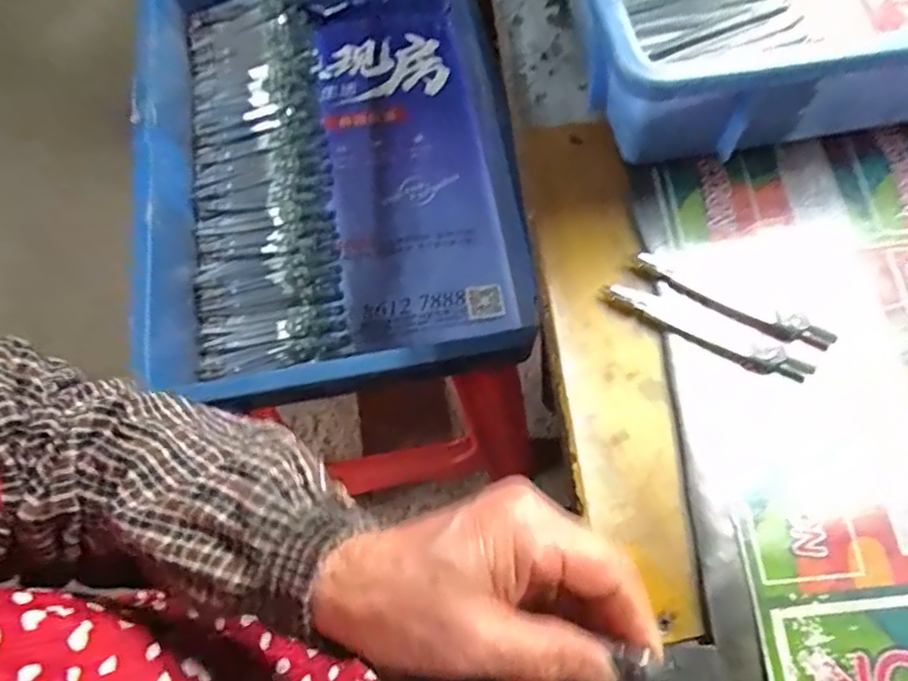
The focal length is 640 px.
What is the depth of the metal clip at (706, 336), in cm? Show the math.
Endpoints: (602, 289), (808, 377)
Real size ≈ 11.4 cm
Size in pixels = √((808 - 602)² + (377 - 289)²) = 224 px
Depth = focal length × real size / size in pixels = 640 × 11.4 / 224 = 32.6 cm
